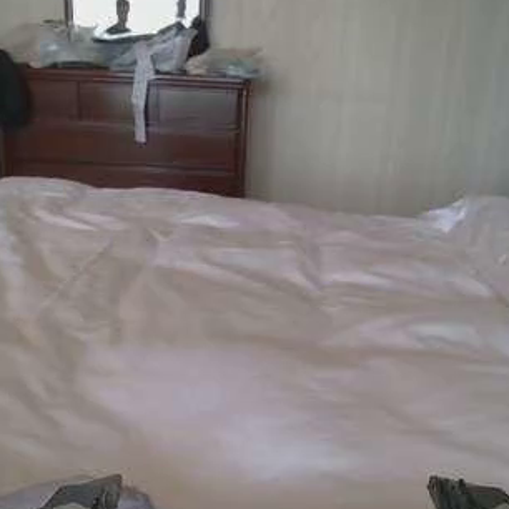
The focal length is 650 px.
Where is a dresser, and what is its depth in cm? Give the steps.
Location: (77, 138)
Endpoints: (28, 123), (246, 138)
Apparent size = sqrt((246 - 28)^2 + (138 - 123)^2) = 219 px
Actual size: about 100.7 cm
Distance = focal length * actual size / apparent size = 650 * 100.7 / 219 = 298.9 cm
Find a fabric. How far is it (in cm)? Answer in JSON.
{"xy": [276, 366], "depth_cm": 69.7}
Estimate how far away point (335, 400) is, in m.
0.635
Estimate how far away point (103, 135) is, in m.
2.987
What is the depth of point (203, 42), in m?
3.180
